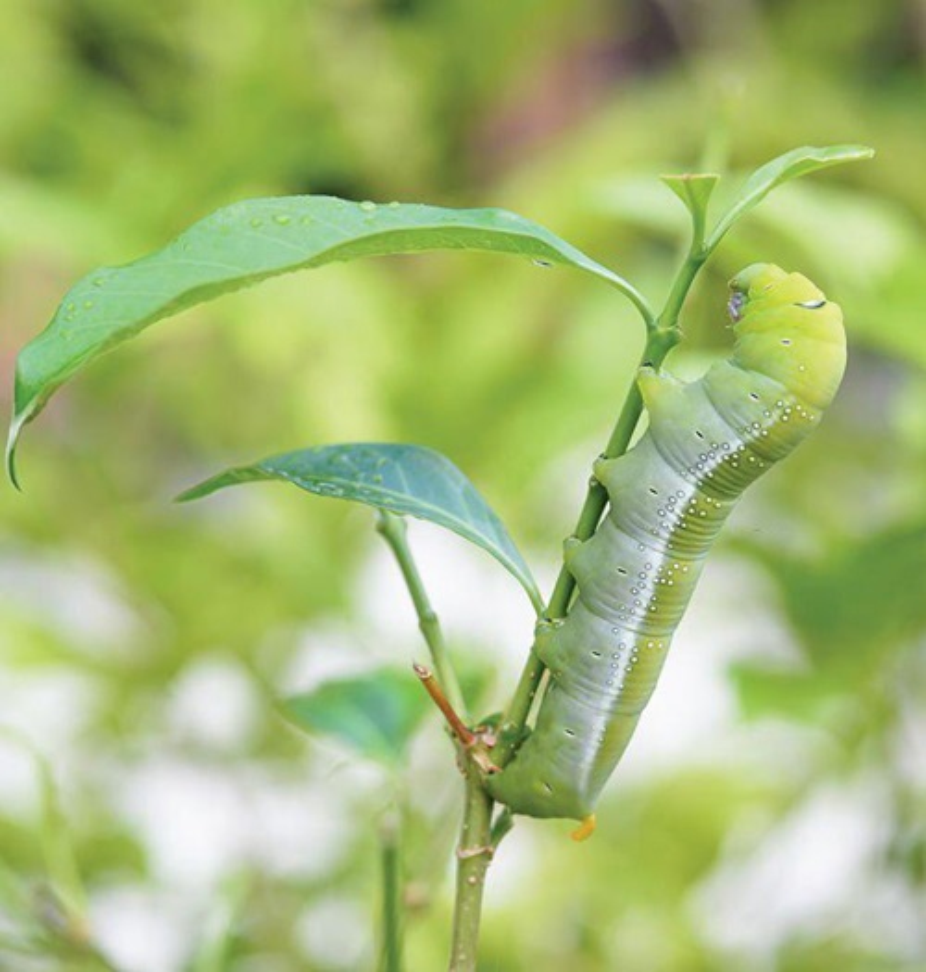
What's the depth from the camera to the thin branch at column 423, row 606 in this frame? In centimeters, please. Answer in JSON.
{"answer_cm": 28.0}
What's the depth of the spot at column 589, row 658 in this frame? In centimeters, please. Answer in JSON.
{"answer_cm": 28.8}
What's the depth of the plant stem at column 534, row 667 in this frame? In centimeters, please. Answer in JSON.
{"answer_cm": 27.4}
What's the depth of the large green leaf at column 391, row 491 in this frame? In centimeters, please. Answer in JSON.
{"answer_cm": 30.2}
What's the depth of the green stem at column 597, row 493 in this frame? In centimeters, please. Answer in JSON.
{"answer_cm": 28.4}
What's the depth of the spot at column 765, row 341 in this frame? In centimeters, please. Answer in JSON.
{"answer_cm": 29.8}
